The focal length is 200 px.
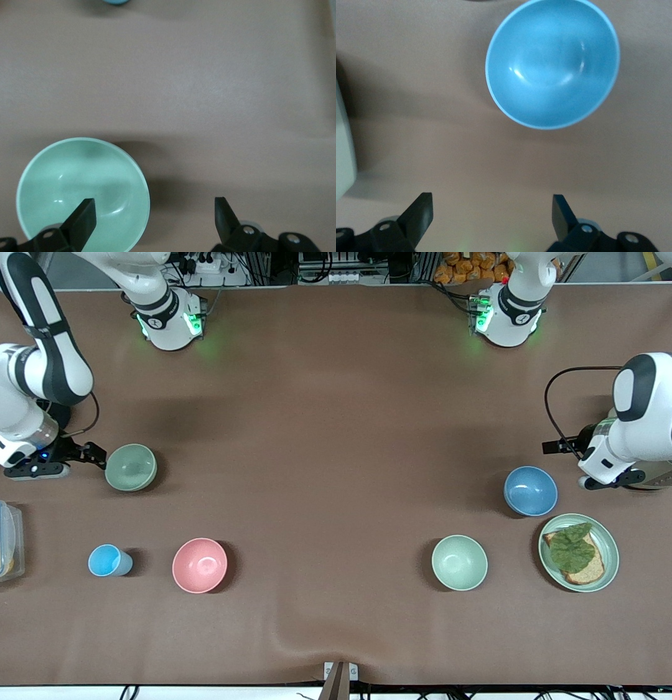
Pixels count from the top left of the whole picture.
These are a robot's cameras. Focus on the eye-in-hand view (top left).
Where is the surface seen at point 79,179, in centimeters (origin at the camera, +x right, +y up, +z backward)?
(-11.1, -6.5, -25.1)

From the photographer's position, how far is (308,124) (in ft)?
0.833

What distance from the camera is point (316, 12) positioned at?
248 mm

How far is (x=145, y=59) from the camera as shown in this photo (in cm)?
25.0

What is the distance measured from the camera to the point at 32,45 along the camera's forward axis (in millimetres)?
248

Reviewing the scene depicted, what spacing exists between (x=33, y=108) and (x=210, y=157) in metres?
0.229

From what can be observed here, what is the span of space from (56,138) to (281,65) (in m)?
0.296

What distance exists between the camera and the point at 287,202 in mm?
258

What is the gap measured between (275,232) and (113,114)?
25.6 cm

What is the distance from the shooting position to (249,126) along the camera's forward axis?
253 millimetres

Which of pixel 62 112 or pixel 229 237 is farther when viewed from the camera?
pixel 62 112

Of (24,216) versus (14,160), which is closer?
(24,216)

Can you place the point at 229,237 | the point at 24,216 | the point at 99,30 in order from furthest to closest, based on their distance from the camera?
the point at 99,30 → the point at 24,216 → the point at 229,237

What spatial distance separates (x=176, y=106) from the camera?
0.827 feet

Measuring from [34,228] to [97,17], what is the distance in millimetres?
252

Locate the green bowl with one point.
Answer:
(83, 195)

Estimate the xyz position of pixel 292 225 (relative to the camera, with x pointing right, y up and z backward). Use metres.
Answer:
(0.159, -0.127, -0.259)

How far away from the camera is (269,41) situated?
24.9 centimetres
